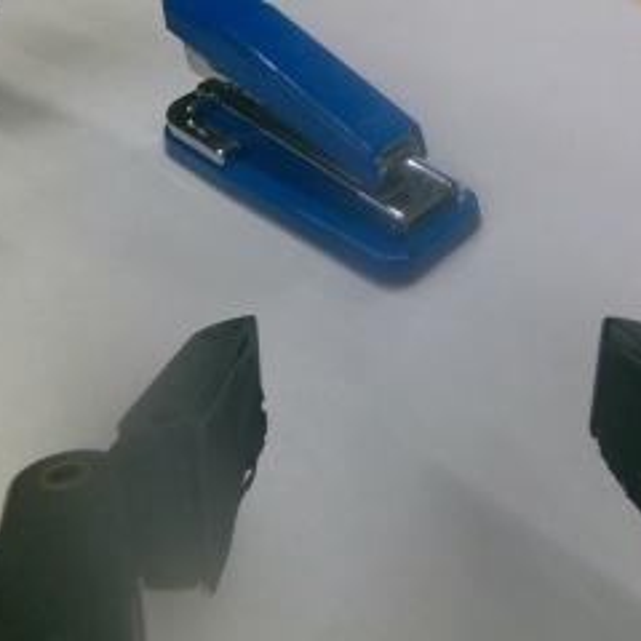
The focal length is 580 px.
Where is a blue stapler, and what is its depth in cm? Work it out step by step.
Pixel: (287, 132)
Endpoints: (250, 203), (351, 73)
Size in the image = √((351 - 250)² + (203 - 73)²) = 165 px
True size ≈ 5.8 cm
Depth = focal length × true size / size in the image = 580 × 5.8 / 165 = 20.4 cm
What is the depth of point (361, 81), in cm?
19.0
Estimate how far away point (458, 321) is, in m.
0.177
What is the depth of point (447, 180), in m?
0.195
